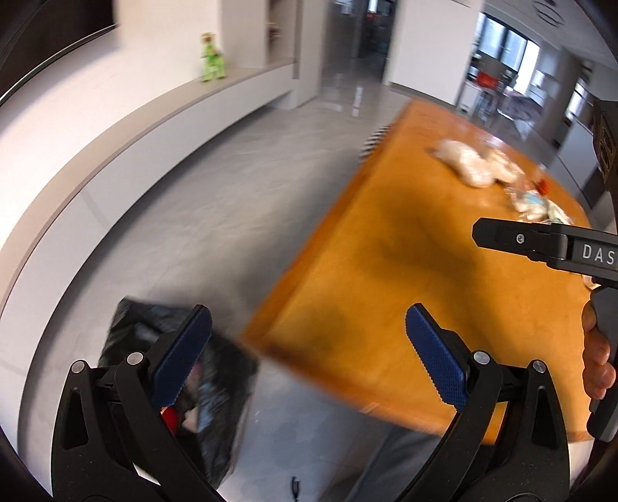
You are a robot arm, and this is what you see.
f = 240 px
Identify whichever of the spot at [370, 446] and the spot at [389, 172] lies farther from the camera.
The spot at [370, 446].
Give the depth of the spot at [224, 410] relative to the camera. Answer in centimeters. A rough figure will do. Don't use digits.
Thirty centimetres.
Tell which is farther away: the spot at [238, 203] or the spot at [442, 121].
The spot at [238, 203].
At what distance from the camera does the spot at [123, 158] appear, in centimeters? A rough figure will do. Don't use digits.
Fifty-two centimetres.
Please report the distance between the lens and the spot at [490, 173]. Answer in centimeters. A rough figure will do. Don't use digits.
Thirty centimetres.
